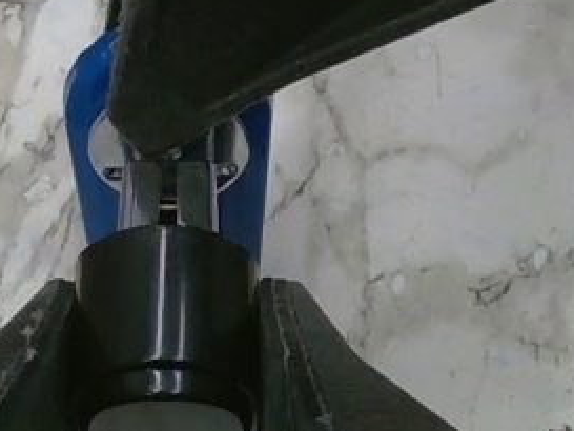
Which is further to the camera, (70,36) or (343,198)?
(70,36)

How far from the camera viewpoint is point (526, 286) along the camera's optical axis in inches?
11.51

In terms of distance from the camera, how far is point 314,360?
10.7 centimetres

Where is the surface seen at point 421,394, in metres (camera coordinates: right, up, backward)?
(0.040, -0.054, -0.283)

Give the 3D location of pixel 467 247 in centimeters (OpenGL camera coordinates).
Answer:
(5.7, -1.0, -29.7)

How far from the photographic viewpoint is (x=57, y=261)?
0.299 meters

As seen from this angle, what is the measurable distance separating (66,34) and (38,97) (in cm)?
2.6

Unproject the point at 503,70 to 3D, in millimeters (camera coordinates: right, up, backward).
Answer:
(73, 50, -316)

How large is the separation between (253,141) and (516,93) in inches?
6.78

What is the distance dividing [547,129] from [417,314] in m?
0.077

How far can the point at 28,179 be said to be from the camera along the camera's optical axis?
308 mm

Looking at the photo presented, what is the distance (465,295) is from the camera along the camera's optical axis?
0.292 meters

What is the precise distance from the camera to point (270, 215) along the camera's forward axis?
302mm

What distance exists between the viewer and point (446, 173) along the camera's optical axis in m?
0.305

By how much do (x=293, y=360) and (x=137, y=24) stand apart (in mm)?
56

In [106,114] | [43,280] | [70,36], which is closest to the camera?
[106,114]

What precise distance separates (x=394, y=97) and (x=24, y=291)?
0.140 metres

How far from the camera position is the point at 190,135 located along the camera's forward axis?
0.145 meters

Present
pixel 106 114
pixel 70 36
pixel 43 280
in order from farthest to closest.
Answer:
pixel 70 36 > pixel 43 280 > pixel 106 114

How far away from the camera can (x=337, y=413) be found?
91 mm

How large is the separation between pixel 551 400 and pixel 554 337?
0.063 ft
